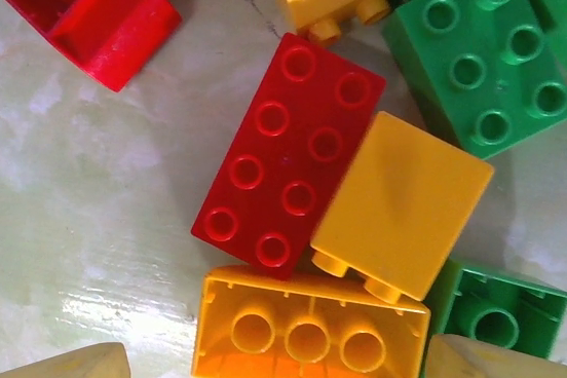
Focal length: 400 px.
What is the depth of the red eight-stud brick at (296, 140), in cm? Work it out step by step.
True span ≈ 6.2 cm
Opposite edges: (238, 258), (338, 57)
Apparent span = sqrt((338 - 238)^2 + (258 - 57)^2) = 225 px
Depth = focal length * true span / apparent span = 400 * 6.2 / 225 = 11.0 cm
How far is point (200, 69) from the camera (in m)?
0.131
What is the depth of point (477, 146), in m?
0.109
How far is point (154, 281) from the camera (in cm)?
13.8
